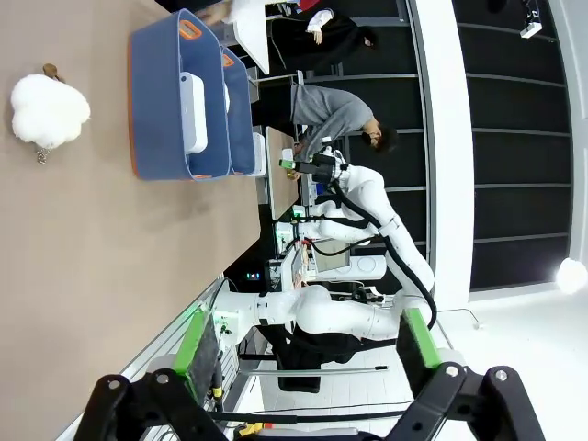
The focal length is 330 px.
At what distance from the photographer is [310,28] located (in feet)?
7.786

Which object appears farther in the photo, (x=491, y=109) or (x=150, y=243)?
(x=491, y=109)

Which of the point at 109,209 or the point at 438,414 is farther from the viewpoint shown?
the point at 109,209

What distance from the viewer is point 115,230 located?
413mm

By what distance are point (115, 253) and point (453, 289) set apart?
15.573ft

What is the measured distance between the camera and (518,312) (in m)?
3.742

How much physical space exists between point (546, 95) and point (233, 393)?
17.158 ft

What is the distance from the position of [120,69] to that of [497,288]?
17.162 feet

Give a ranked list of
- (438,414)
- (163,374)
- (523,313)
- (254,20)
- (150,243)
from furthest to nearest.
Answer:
(523,313), (254,20), (150,243), (163,374), (438,414)

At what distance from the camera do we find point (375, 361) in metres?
3.317

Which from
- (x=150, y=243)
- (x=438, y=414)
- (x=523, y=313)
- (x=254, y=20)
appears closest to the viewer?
(x=438, y=414)

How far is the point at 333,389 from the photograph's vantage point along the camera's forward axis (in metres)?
2.980

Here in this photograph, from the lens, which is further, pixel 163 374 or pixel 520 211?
pixel 520 211

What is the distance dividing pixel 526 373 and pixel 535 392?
1.013ft

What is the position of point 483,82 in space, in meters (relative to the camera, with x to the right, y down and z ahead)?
(2.598, -1.956, 3.736)

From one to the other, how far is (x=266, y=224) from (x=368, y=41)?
195.4cm

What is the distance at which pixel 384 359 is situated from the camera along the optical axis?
3312mm

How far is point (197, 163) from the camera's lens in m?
0.630

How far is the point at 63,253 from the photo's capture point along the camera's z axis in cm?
31.1

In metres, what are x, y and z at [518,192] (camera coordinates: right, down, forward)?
(3.202, -0.470, 3.969)

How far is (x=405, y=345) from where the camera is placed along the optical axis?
0.122 meters

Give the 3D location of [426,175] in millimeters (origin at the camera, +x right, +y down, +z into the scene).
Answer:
(1871, -709, 4388)

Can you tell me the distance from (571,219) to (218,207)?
5425 mm
